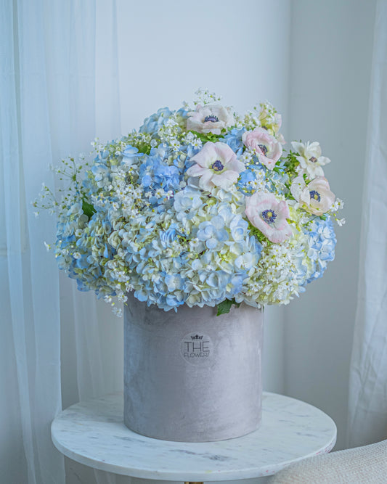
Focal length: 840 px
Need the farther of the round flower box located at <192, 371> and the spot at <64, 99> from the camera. spot at <64, 99>
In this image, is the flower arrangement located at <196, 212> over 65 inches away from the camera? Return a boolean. false
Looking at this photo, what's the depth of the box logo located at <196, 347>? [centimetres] 124.0
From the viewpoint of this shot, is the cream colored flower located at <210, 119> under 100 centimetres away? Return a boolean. false
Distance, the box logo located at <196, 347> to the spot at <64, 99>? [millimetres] 516
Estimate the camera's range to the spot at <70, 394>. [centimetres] 156.2
